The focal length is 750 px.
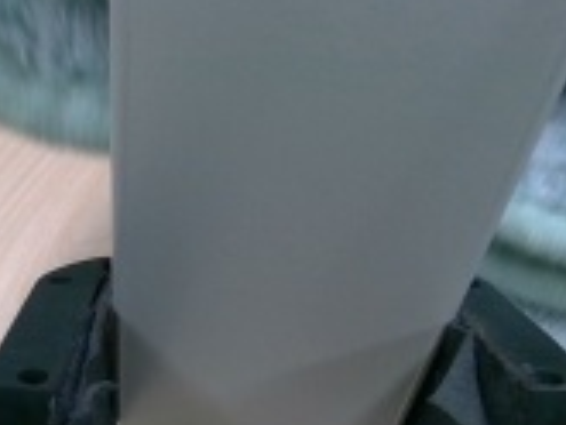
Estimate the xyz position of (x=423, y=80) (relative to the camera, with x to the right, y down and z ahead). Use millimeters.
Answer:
(12, -12, 71)

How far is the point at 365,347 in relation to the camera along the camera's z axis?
91mm

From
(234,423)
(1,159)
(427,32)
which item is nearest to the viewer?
(427,32)

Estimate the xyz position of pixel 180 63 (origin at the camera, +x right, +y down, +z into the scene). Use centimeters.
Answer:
(-1.0, -1.4, 6.9)

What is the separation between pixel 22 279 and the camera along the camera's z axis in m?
0.348

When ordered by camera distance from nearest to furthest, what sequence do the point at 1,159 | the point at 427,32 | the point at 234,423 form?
the point at 427,32 → the point at 234,423 → the point at 1,159

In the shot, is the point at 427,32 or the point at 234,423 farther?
the point at 234,423

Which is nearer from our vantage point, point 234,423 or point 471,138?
point 471,138

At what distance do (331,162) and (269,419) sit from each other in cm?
4.1

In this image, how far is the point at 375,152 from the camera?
0.075m

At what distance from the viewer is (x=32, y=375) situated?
7.3 centimetres

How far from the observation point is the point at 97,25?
0.131 m

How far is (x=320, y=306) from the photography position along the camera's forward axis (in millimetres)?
87

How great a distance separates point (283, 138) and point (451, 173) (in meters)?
0.017

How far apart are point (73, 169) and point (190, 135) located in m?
0.364

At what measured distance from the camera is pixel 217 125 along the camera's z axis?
7.3 centimetres

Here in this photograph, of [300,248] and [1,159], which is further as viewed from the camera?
[1,159]

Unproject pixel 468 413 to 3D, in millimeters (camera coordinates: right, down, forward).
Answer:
(21, 23, 85)

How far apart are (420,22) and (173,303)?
41 mm

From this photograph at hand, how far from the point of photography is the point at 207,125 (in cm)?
7.3

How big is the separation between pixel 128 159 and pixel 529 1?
0.128 ft

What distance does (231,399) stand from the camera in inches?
3.78
